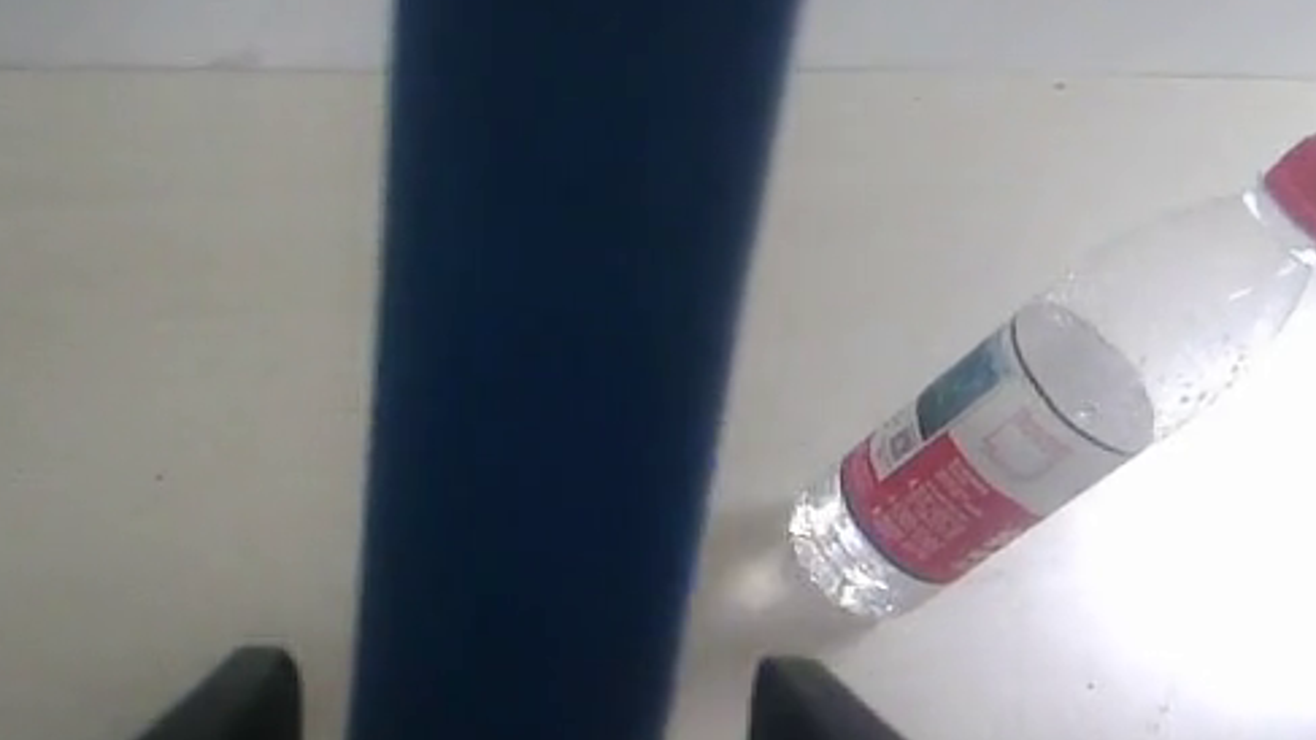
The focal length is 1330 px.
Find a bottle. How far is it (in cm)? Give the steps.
Position in the image: (1117, 357)
Endpoints: (1035, 301), (1145, 448)
Span in pixels = √((1145 − 1035)² + (448 − 301)²) = 184 px
Real span ≈ 5.9 cm
Distance from the camera = focal length × real span ÷ span in pixels = 1330 × 5.9 ÷ 184 = 42.6 cm
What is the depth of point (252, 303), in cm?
46.0
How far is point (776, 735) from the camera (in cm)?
11.2
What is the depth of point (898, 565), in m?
0.48
